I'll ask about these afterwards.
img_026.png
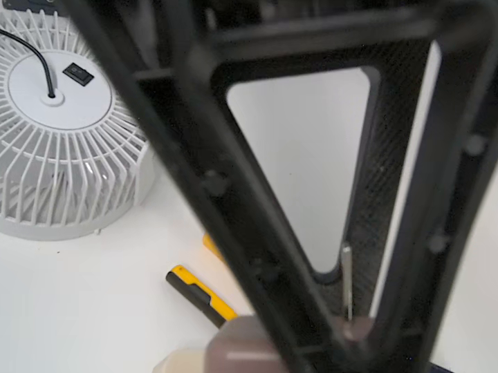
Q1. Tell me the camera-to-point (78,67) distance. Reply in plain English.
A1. Around 30 cm.

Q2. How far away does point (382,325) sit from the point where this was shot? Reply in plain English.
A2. That's 7 cm.

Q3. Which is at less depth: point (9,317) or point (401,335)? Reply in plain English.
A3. That's point (401,335).

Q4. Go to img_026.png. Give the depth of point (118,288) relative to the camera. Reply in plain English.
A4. That's 32 cm.

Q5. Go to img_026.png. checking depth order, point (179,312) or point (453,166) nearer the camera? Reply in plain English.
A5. The nearer one is point (453,166).

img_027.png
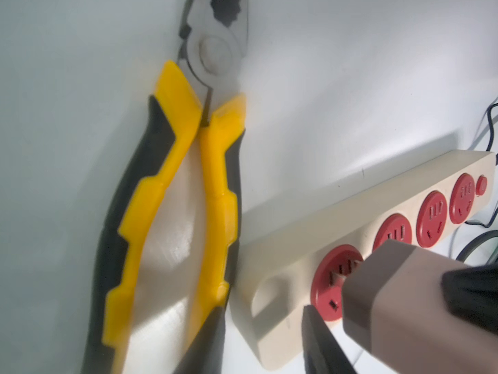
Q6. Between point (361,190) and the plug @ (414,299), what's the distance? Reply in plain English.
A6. It comes to 9 cm.

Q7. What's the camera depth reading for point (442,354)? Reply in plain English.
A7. The depth is 6 cm.

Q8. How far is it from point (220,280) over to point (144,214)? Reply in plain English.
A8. I get 4 cm.

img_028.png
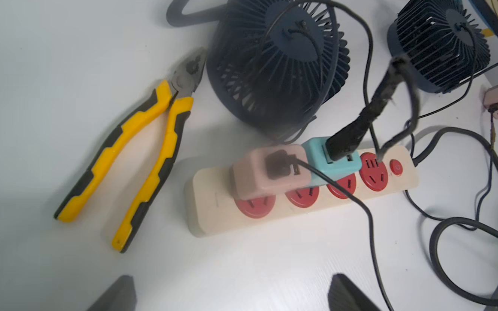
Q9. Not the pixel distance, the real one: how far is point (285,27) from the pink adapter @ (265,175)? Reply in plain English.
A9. That's roughly 13 cm.

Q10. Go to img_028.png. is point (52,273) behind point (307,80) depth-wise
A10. no

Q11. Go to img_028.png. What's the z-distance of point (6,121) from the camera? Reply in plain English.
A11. It's roughly 16 cm from the lens.

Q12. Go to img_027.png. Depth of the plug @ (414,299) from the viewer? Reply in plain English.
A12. The camera is 7 cm from the plug @ (414,299).

